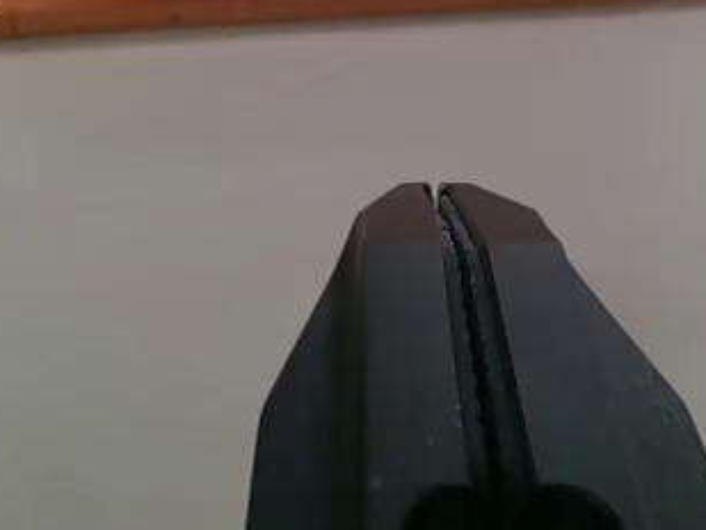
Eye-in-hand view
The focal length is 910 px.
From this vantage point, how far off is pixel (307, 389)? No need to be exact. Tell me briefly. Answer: About 0.07 m.
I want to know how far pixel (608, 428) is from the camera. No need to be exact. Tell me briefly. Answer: Around 0.06 m.
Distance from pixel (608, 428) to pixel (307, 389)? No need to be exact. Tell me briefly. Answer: About 0.02 m.
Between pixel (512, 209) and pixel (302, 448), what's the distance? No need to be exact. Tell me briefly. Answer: Roughly 0.03 m in a straight line.
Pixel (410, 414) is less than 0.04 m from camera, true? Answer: No.
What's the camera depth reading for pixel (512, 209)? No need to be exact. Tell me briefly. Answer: Estimated at 0.08 m.
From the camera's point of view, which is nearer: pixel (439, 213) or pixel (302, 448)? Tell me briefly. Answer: Pixel (302, 448) is in front.
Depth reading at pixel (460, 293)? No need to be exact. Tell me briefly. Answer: Approximately 0.07 m.
